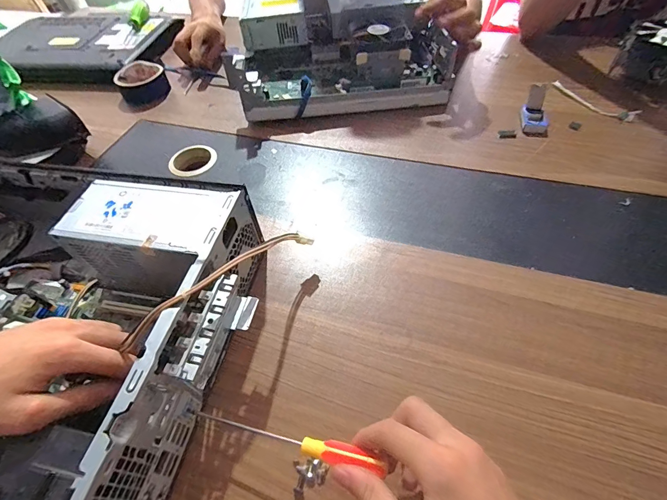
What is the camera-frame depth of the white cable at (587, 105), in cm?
56.3
